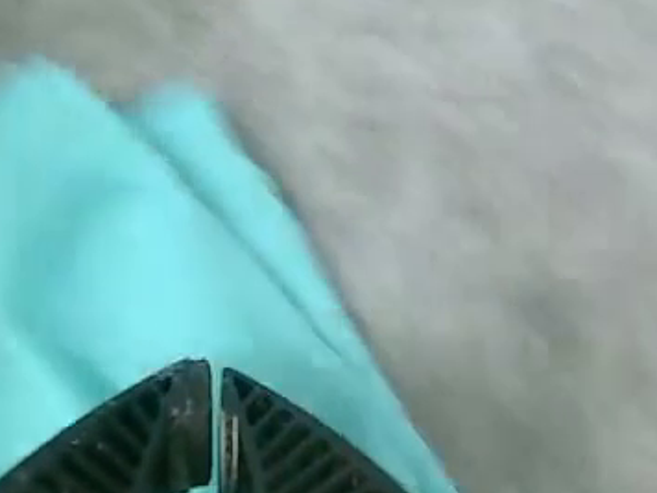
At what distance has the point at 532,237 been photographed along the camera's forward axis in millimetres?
206

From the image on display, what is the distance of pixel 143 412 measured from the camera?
119mm

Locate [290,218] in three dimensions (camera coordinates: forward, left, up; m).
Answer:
(0.188, 0.009, 0.006)

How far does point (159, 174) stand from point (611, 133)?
4.37 inches

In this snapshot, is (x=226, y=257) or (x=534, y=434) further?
(x=534, y=434)

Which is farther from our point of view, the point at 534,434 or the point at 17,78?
the point at 534,434

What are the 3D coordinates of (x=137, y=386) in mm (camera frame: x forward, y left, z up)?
(124, 29, -21)

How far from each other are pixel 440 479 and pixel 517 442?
23mm

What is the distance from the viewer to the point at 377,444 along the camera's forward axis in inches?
7.60

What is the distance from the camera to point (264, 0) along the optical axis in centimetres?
18.6

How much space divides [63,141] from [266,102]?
4.6 centimetres

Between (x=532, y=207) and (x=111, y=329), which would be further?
(x=532, y=207)

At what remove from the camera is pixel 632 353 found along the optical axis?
0.700 feet

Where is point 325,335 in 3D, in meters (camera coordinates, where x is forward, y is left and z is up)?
(0.190, 0.001, -0.020)

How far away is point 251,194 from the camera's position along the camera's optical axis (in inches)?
7.30

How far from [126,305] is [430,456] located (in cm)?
8.0

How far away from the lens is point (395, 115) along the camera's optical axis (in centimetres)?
19.5

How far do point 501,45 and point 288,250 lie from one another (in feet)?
0.233

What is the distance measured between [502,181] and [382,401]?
0.196 feet

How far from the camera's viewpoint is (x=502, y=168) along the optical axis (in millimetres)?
203

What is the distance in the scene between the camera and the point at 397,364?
0.649 ft
